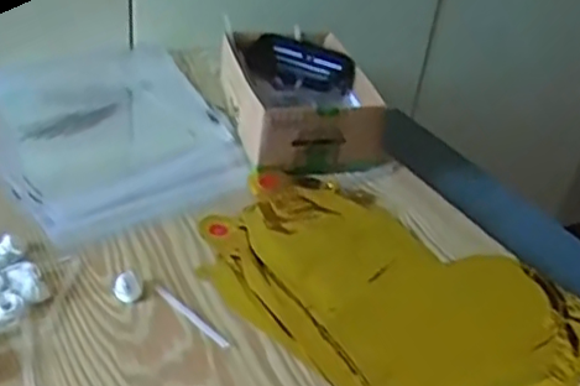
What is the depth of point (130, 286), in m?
0.511
